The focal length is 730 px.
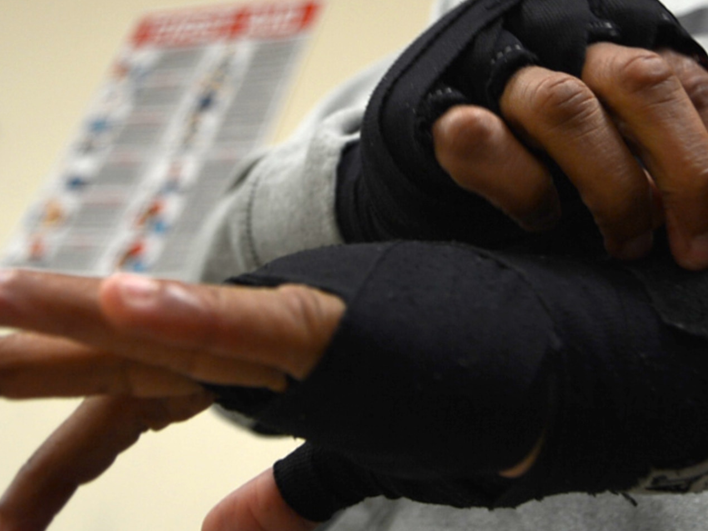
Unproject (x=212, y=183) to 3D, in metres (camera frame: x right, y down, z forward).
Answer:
(-0.22, -0.13, 1.15)

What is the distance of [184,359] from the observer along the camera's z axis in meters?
0.24

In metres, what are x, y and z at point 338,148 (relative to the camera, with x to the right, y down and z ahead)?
(-0.01, -0.08, 0.53)

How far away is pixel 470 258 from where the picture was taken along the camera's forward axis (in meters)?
0.31

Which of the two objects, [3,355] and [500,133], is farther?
[500,133]

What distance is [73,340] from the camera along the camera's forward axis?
0.77 feet

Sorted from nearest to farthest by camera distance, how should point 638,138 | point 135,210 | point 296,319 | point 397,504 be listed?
point 296,319 → point 638,138 → point 397,504 → point 135,210

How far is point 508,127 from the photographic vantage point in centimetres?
37

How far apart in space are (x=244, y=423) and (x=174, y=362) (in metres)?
0.34

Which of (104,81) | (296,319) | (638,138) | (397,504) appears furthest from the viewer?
(104,81)

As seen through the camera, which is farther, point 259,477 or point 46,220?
point 46,220

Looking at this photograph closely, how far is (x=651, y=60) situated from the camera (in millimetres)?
342

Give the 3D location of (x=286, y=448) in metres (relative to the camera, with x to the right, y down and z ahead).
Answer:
(-0.08, 0.22, 0.88)

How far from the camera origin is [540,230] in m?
0.39

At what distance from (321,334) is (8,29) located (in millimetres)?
1568

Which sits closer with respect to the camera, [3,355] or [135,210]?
[3,355]

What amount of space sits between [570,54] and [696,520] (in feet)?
0.91

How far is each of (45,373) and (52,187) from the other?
3.65 ft

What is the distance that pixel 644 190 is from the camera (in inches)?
13.5

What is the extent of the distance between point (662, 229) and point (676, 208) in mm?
34

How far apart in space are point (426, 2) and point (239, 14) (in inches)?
14.1

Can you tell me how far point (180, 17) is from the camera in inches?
55.9

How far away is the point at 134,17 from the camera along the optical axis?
1.47 metres
